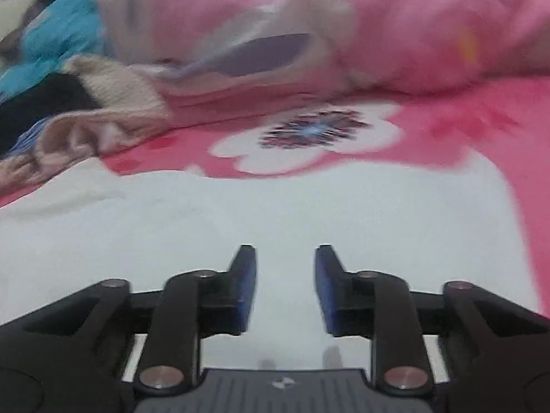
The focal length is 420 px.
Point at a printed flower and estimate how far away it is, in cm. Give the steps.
Location: (290, 142)
Edges: (223, 157), (386, 119)
Apparent size = √((386 − 223)² + (157 − 119)²) = 167 px
Actual size ≈ 22.3 cm
Distance = focal length × actual size / apparent size = 420 × 22.3 / 167 = 56.1 cm
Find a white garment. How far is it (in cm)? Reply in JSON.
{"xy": [422, 225], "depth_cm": 26.9}
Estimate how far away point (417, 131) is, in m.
0.496
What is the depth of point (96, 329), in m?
0.067
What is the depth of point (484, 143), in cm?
43.4
